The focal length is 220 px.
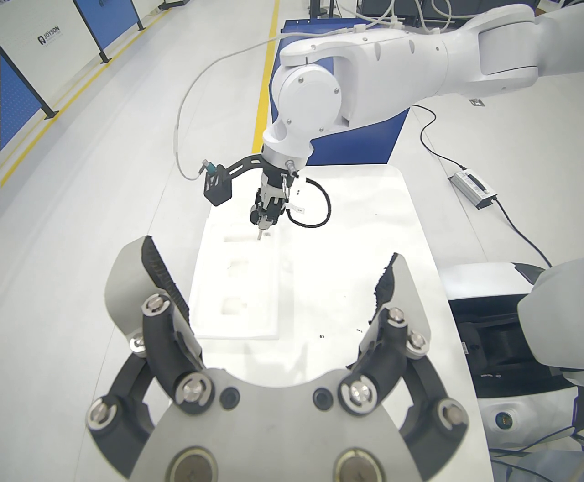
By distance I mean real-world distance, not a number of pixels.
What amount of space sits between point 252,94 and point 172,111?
2.676ft

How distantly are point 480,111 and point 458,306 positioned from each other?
7.089 feet

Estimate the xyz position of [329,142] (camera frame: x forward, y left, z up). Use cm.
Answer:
(72.3, -16.7, 34.3)

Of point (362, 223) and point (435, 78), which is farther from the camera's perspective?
point (362, 223)

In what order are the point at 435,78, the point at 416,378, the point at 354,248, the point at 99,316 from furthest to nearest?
1. the point at 99,316
2. the point at 354,248
3. the point at 435,78
4. the point at 416,378

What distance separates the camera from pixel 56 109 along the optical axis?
2.401 metres

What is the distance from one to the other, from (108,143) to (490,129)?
335.0cm

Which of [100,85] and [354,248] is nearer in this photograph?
[354,248]

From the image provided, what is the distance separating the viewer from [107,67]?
2.886 meters

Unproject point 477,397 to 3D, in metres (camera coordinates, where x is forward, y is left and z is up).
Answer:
(0.579, -0.578, -0.445)

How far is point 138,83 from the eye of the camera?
2487mm

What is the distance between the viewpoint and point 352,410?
2.13 inches

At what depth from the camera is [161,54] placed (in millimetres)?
2907

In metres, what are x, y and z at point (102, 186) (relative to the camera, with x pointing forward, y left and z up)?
(1.622, 1.366, 0.449)

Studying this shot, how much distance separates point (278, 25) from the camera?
3081 millimetres

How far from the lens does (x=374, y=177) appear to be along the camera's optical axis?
0.683 meters

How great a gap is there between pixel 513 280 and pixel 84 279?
2071 mm

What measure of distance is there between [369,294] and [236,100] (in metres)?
2.299

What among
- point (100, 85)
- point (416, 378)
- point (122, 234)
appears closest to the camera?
point (416, 378)

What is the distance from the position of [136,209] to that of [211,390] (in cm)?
174.4

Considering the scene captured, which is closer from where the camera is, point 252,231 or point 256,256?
point 256,256

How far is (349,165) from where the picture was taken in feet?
2.354

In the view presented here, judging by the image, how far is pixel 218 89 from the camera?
7.340 feet
